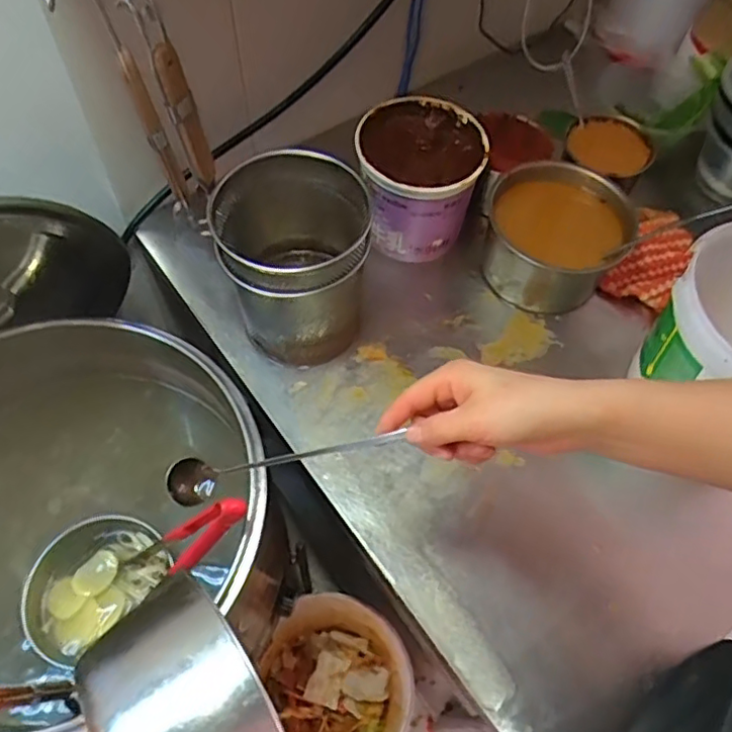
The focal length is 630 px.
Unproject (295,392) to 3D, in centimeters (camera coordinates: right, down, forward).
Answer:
(-8.2, 3.1, 73.0)

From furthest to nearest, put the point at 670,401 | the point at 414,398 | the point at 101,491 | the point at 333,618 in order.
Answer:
the point at 333,618, the point at 101,491, the point at 414,398, the point at 670,401

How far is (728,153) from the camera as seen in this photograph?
823 mm

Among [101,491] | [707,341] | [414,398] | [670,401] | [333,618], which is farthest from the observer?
[333,618]

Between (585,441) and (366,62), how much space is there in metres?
0.89

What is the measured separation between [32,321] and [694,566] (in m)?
0.78

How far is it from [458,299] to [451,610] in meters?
0.38

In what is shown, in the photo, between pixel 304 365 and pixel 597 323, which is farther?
pixel 597 323

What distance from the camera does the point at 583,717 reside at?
56.9 cm

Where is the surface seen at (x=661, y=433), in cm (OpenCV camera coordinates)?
(19.9, 4.5, 42.1)

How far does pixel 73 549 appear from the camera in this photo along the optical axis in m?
0.71

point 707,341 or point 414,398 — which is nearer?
point 414,398

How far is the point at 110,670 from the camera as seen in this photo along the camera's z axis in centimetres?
37.9

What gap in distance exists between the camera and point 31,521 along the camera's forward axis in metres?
0.73

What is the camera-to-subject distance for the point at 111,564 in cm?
71.2

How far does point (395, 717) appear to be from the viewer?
1.22 meters

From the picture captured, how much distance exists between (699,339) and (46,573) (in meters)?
0.72

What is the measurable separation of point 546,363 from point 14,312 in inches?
24.82

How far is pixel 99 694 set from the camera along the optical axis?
14.51 inches

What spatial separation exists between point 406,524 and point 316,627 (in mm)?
786

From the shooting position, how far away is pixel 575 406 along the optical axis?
16.51 inches

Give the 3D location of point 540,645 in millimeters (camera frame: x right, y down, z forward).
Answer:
(167, 268, 600)

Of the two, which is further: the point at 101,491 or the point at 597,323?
the point at 597,323
